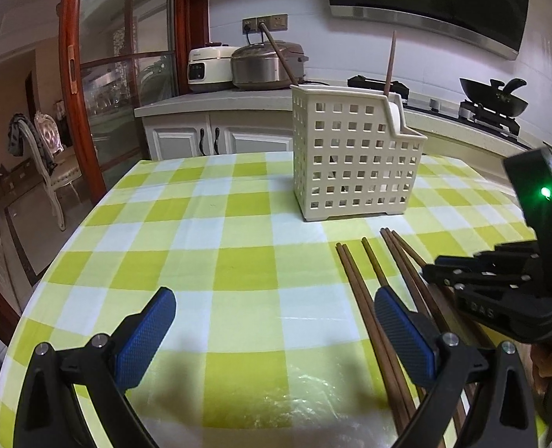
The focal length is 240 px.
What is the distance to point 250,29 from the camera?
0.98 m

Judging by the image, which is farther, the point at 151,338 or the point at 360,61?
the point at 360,61

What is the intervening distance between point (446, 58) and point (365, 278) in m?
1.18

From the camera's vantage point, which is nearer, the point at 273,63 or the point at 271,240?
the point at 271,240

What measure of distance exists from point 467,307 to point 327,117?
0.20 meters

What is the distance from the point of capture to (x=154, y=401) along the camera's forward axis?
117 mm

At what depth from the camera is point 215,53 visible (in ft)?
2.81

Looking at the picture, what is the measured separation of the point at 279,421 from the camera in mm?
113

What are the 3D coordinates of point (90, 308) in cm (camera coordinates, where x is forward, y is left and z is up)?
(17.4, 18.1, -8.3)

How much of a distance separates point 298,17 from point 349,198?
3.796 feet

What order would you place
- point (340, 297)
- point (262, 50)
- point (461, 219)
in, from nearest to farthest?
point (340, 297) → point (461, 219) → point (262, 50)

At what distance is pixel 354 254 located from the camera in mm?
235

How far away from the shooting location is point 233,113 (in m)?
0.70

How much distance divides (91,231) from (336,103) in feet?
1.15

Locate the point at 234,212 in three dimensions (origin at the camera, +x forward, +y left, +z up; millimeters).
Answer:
(300, 52, 14)

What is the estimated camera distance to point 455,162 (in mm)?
473

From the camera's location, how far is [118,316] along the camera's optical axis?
0.564 ft

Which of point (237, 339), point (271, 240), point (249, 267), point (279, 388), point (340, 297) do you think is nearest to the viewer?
point (279, 388)

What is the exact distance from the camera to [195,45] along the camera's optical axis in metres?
1.08

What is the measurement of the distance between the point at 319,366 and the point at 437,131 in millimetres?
596

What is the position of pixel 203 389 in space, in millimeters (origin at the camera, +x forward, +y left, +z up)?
(130, 49, -111)

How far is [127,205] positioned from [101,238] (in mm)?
83

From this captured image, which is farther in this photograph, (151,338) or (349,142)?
(349,142)
